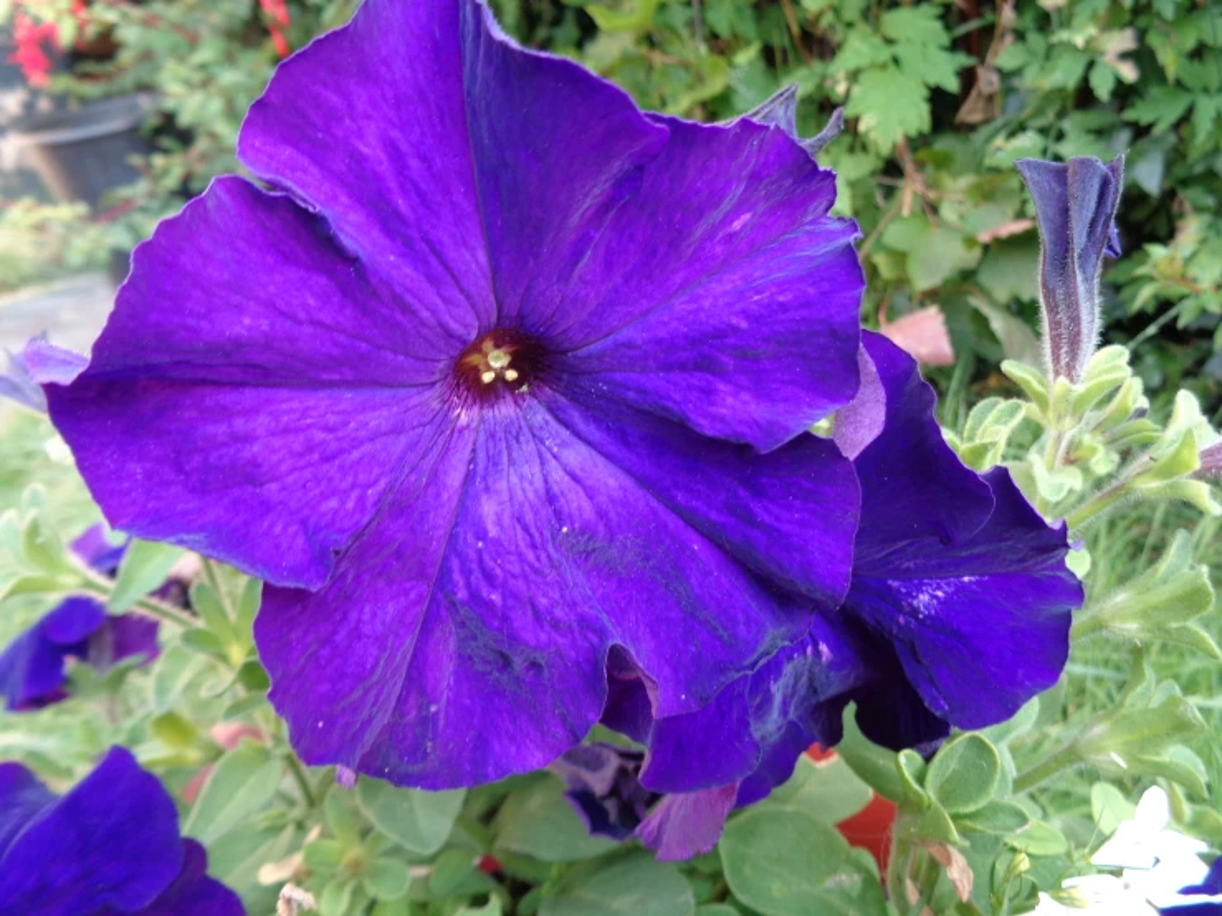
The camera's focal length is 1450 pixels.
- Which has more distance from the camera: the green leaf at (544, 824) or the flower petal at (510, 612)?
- The green leaf
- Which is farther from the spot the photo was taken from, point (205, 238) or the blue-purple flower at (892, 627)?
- The blue-purple flower at (892, 627)
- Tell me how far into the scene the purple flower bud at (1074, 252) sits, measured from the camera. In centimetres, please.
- About 19 cm
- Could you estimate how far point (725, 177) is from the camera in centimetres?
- About 16 cm
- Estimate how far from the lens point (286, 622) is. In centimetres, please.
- About 16 cm
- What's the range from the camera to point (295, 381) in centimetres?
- About 16 cm
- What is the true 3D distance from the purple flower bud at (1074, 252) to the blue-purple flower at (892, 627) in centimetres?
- About 6 cm
